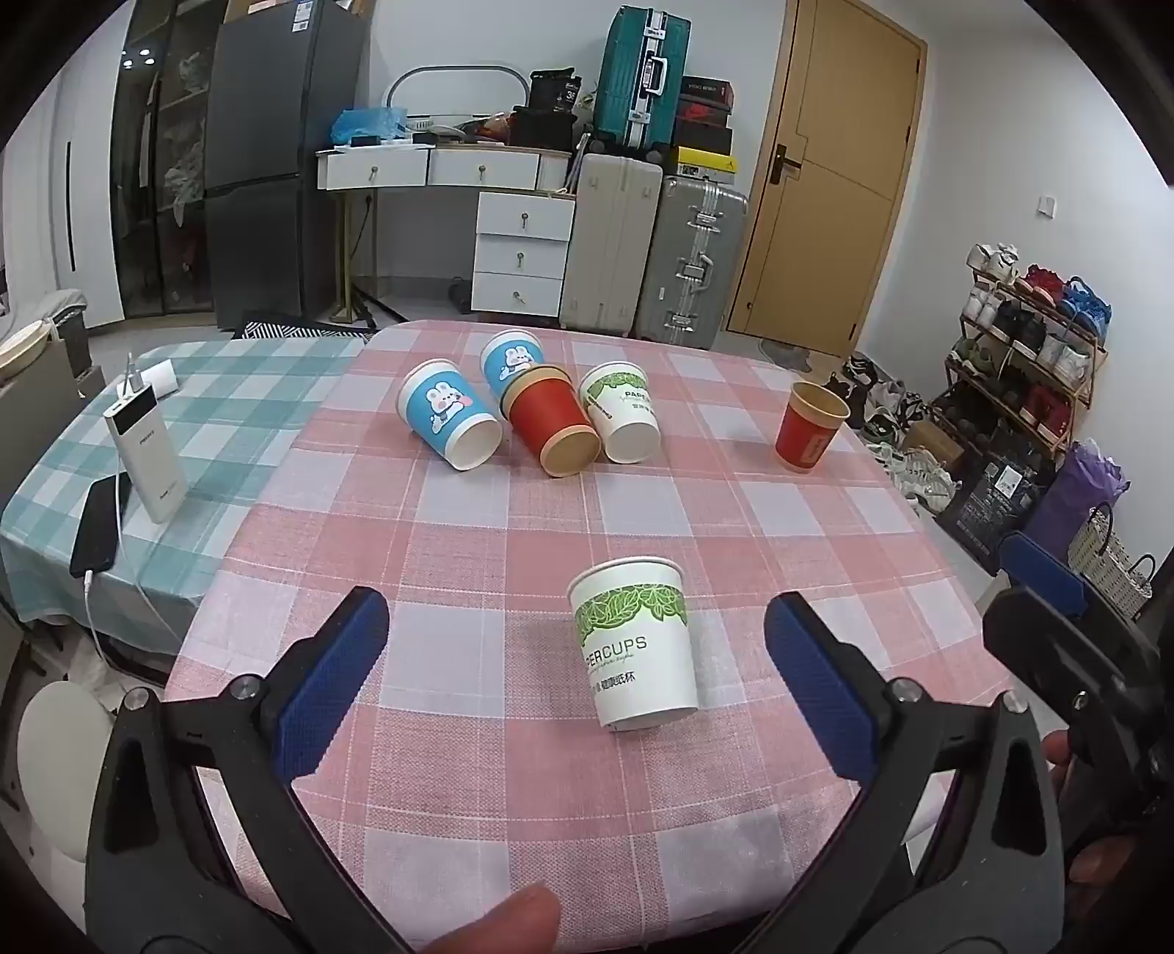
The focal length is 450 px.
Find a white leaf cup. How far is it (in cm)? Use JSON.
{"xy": [622, 410], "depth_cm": 41.3}
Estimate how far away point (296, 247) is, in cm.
141.8
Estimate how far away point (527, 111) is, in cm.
129.5
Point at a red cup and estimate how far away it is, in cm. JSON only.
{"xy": [555, 418], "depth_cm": 38.4}
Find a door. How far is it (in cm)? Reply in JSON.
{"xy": [829, 169], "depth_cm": 183.3}
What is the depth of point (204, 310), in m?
1.576
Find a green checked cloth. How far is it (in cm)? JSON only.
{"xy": [243, 410], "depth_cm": 55.1}
